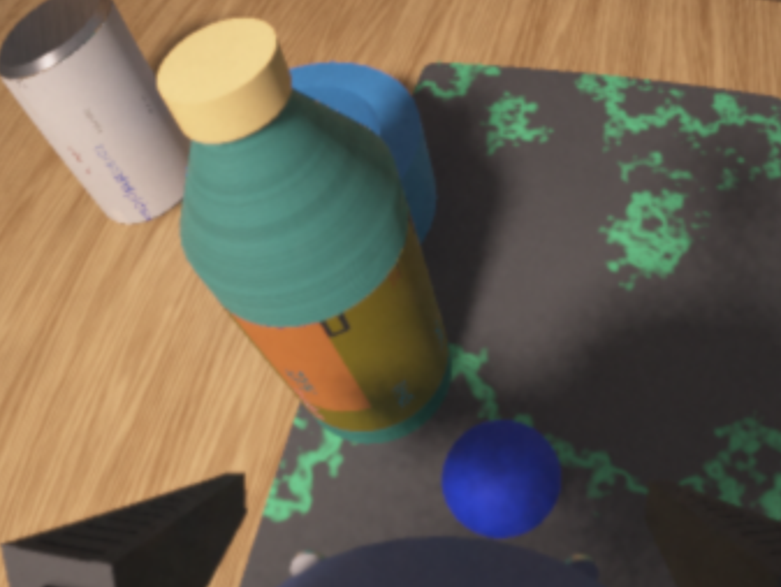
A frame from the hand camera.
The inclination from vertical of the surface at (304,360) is 0 degrees.
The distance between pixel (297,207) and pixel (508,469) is 11.2 cm.
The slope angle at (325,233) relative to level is 60 degrees.
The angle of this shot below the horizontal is 57 degrees.
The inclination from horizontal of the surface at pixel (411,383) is 90 degrees.
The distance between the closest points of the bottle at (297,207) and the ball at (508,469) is 2.3 cm.
